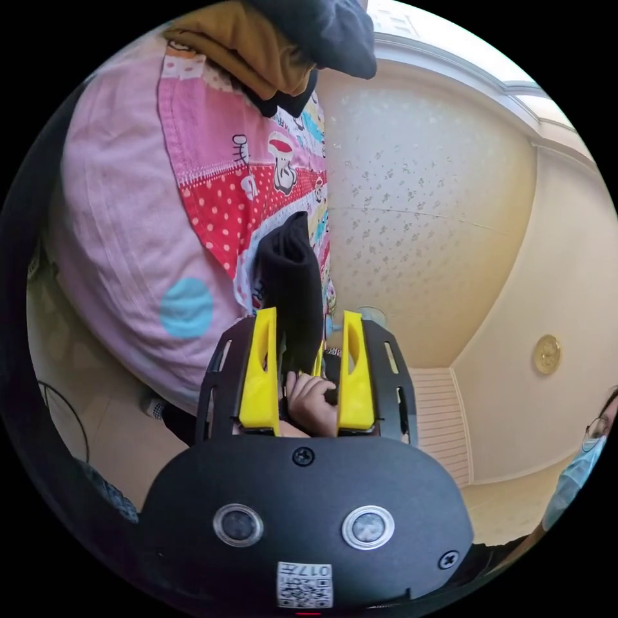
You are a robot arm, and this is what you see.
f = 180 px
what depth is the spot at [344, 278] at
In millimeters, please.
It's roughly 2038 mm from the lens.
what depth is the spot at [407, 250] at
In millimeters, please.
It's roughly 1713 mm from the lens.
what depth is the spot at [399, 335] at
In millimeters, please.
It's roughly 2422 mm from the lens.
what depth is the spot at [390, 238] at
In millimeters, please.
It's roughly 1673 mm from the lens.
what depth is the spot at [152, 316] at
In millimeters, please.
It's roughly 155 mm from the lens.
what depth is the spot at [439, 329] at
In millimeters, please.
It's roughly 2269 mm from the lens.
